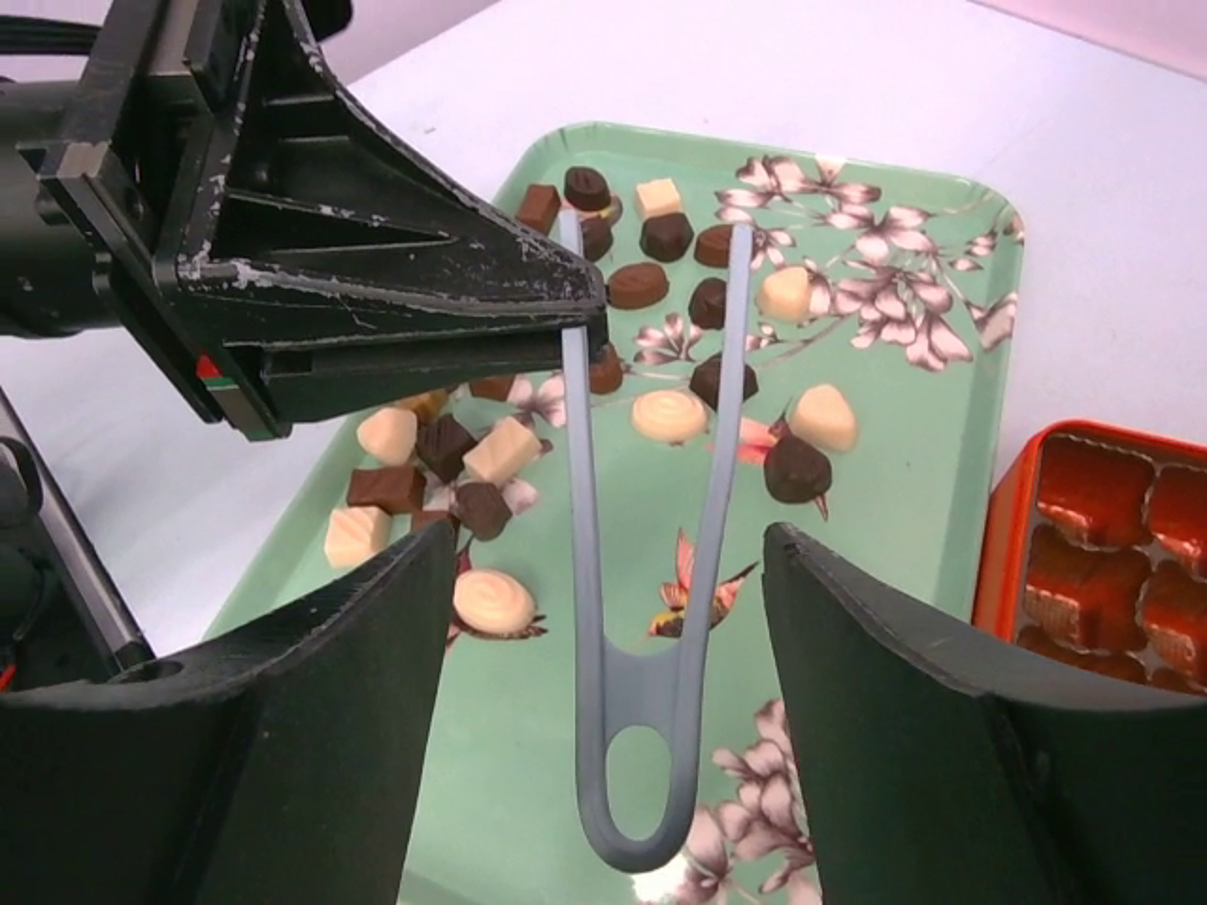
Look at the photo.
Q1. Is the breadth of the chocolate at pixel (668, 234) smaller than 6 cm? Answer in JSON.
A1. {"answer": true}

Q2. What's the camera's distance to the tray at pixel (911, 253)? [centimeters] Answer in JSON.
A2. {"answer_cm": 42.3}

